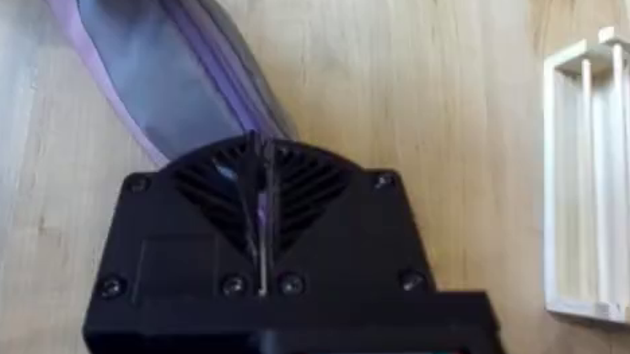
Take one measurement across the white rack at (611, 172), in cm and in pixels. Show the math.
Real span ≈ 18.3 cm
Opposite edges: (589, 42), (612, 321)
Apparent span = sqrt((612 - 589)^2 + (321 - 42)^2) = 280 px
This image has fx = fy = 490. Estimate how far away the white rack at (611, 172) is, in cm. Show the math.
Distance from the camera = focal length * real span / apparent span = 490 * 18.3 / 280 = 32.0 cm
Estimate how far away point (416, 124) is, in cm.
35.8
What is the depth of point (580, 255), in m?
0.335
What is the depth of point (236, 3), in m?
0.359
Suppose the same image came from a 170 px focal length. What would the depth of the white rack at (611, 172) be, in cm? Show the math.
Distance from the camera = focal length * real span / apparent span = 170 * 18.3 / 280 = 11.1 cm
